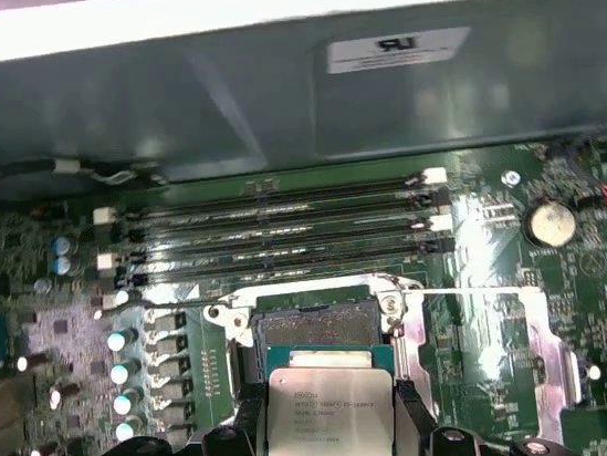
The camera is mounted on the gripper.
What's the depth of point <479, 428> in this frame?
Roughly 20.0 centimeters from the viewpoint.

Give me the depth of point <474, 422>.
Depth: 20.0 centimeters.

Is the separation between point <492, 180> and the camera under 8.7 centimeters?
no

Give me the range from the camera to point <376, 155>.
Estimated at 20.4 centimeters.

